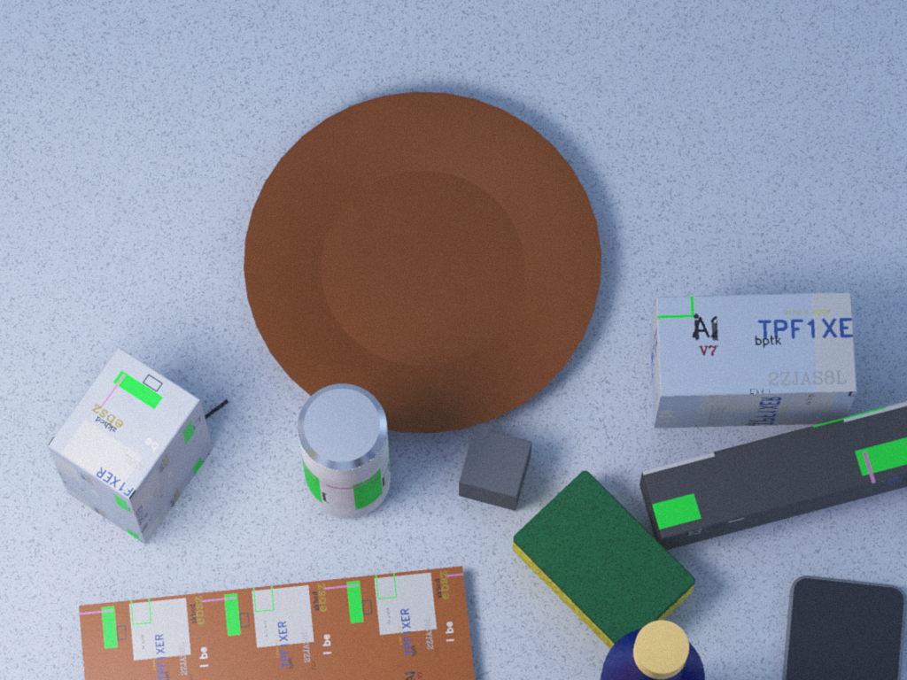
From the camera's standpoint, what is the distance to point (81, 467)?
85.71 inches

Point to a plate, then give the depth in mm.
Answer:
(423,259), 2335 mm

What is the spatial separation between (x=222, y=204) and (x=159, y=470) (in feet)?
0.73

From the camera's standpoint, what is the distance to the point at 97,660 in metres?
2.25

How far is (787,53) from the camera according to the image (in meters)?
2.38

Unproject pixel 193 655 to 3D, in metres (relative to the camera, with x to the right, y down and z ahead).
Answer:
(-0.160, 0.194, 2.256)

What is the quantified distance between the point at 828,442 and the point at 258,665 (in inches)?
14.84

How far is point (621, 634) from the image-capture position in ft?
7.35

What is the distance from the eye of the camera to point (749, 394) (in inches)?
87.97

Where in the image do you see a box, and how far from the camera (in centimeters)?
(131, 445), 218.0 centimeters

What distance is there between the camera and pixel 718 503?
2.25 meters

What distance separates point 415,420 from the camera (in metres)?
2.29

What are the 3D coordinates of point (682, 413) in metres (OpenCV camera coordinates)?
(0.142, 0.045, 2.273)

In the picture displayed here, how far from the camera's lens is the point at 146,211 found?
2.35 meters

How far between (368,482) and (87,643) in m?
0.21

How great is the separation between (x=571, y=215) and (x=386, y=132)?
0.429ft
